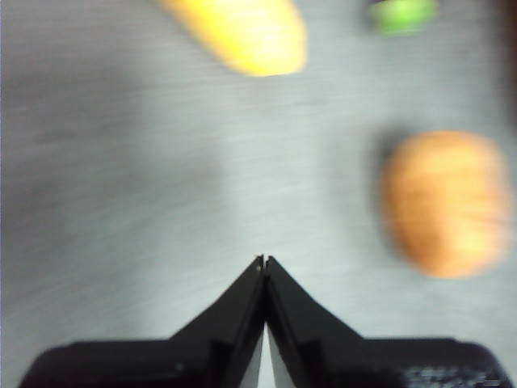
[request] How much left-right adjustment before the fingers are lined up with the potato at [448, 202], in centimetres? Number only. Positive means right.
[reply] 10.6
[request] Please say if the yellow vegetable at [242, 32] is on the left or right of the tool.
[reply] left
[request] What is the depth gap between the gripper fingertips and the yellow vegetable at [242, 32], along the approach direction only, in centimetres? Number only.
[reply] 9.5
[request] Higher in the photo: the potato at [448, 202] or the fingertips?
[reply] the potato at [448, 202]
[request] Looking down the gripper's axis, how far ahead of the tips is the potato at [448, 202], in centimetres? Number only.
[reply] 8.1
